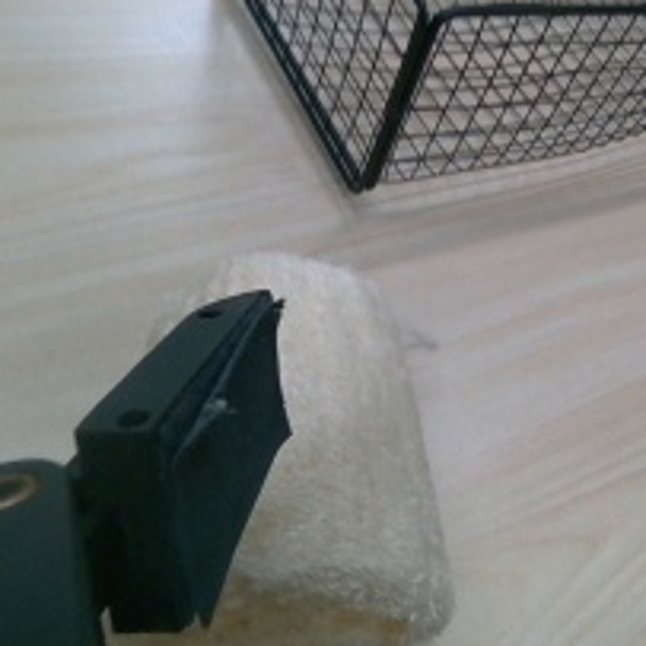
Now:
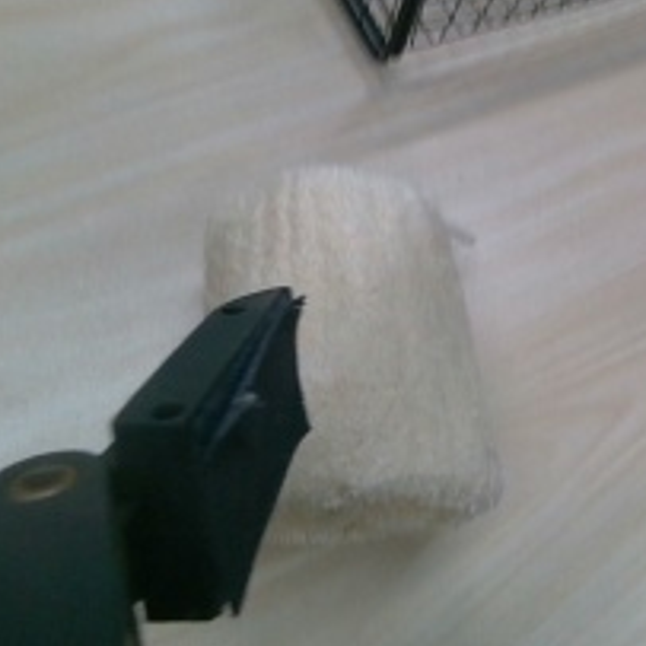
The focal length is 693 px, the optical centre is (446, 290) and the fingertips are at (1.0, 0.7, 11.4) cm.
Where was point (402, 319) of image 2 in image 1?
[356, 401]
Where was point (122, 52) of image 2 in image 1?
[105, 170]
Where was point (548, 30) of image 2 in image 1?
[511, 176]
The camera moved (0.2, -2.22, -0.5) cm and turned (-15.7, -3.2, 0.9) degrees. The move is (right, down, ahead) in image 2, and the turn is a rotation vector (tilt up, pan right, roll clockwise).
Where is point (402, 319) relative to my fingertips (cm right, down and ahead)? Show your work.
Same point in image 1: (356, 401)
Lens distortion: small
With the camera's turn undone = (356, 401) rotated by (15.7, 3.2, -0.9) degrees = (396, 211)
Shift in y = 211 - 319 = -108 px
Pixels from centre = 211 - 290 = -79 px
Depth = (focal length * move down - pixels from centre * move ahead) / shift = (693 * (-2.22) - (-79) * (-0.5)) / (-108) = (-1538.46 - 39.5) / (-108) = -1577.96 / (-108) = 14.6 cm
Right of the camera = (x - centre x) * depth / focal length = (402 - 446) * 14.6 / 693 = -0.9 cm
Down from the camera = (y - centre y) * depth / focal length = (319 - 290) * 14.6 / 693 = 0.6 cm
Offset = (right, down, depth) - fingertips = (-0.9, 0.6, 14.6) - (1.0, 0.7, 11.4) = (-1.9, -0.1, 3.2) cm
Would the fingertips close on that exact spot? no
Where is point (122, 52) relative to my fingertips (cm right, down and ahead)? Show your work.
Same point in image 1: (105, 170)
Lens distortion: small
With the camera's turn undone = (105, 170) rotated by (15.7, 3.2, -0.9) degrees = (121, -29)
Shift in y = -29 - 52 = -81 px
Pixels from centre = -29 - 290 = -319 px
Depth = (focal length * move down - pixels from centre * move ahead) / shift = (693 * (-2.22) - (-319) * (-0.5)) / (-81) = (-1538.46 - 159.5) / (-81) = -1697.96 / (-81) = 21.0 cm
Right of the camera = (x - centre x) * depth / focal length = (122 - 446) * 21.0 / 693 = -9.8 cm
Down from the camera = (y - centre y) * depth / focal length = (52 - 290) * 21.0 / 693 = -7.2 cm
Offset = (right, down, depth) - fingertips = (-9.8, -7.2, 21.0) - (1.0, 0.7, 11.4) = (-10.8, -7.9, 9.6) cm
Would the fingertips close on that exact spot? no
